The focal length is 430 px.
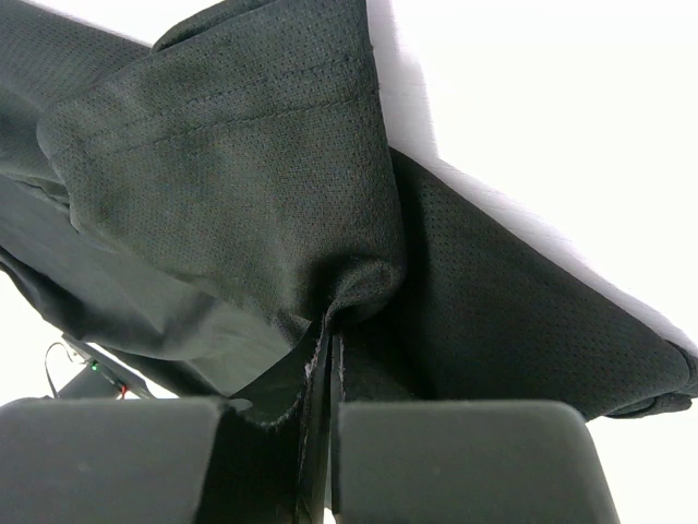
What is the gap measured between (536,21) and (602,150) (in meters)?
0.03

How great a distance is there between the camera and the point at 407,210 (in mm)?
111

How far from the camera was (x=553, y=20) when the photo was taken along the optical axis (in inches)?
2.79

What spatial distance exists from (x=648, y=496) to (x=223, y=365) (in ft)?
0.77

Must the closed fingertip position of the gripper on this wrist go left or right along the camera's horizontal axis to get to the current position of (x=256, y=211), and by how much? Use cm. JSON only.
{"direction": "left", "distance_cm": 2.3}

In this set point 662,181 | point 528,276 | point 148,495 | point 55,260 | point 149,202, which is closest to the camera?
point 148,495

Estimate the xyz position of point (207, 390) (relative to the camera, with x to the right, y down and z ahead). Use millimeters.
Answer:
(-111, 97, 333)

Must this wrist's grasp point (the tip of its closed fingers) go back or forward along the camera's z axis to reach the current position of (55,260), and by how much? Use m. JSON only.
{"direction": "forward", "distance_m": 0.192}

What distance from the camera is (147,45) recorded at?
128mm

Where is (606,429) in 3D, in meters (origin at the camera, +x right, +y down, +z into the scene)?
(0.083, 0.053, 0.139)

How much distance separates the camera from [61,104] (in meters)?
0.14

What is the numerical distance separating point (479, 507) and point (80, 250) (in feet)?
1.08

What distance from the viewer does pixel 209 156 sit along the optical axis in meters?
0.13

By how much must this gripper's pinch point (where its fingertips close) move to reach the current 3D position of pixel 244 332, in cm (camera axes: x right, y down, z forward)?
(-5.1, 1.6, 7.8)

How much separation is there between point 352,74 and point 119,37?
85 millimetres

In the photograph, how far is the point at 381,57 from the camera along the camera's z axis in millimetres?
92

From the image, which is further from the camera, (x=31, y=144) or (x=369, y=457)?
(x=31, y=144)

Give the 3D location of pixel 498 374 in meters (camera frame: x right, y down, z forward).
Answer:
(0.043, 0.032, 0.125)

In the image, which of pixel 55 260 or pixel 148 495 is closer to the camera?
pixel 148 495

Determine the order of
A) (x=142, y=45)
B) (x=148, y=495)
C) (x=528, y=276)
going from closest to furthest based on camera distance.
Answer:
(x=148, y=495), (x=528, y=276), (x=142, y=45)

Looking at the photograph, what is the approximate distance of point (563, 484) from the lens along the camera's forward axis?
0.03 m

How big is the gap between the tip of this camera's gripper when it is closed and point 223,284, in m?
0.05

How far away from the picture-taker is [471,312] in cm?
11.7

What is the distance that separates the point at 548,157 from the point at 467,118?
18 mm

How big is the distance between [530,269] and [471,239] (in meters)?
0.01

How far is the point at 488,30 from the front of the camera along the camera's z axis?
0.253 ft

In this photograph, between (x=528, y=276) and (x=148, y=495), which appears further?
(x=528, y=276)
